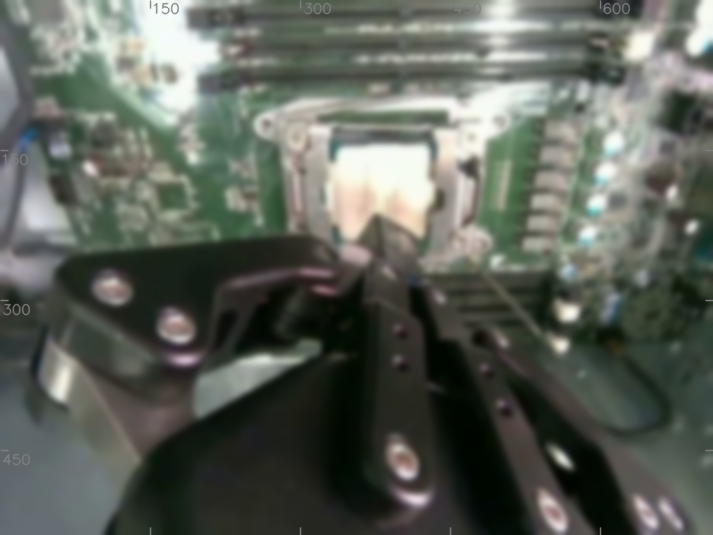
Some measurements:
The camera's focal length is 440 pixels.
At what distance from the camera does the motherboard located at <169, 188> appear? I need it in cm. About 19.5 cm
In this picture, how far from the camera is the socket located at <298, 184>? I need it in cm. About 18.9 cm
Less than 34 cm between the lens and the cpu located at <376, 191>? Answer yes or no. Yes
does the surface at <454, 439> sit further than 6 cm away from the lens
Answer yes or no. Yes
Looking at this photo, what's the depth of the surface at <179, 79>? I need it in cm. About 17.2 cm
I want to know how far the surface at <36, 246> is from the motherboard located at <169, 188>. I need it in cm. About 9.3 cm
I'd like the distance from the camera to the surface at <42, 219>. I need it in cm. About 21.8 cm
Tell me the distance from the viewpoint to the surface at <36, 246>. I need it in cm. About 22.8 cm
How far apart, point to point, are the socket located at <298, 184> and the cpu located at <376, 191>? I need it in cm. About 3.3 cm
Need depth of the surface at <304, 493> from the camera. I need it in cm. About 6.1 cm
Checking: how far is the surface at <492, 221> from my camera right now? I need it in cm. About 20.3 cm
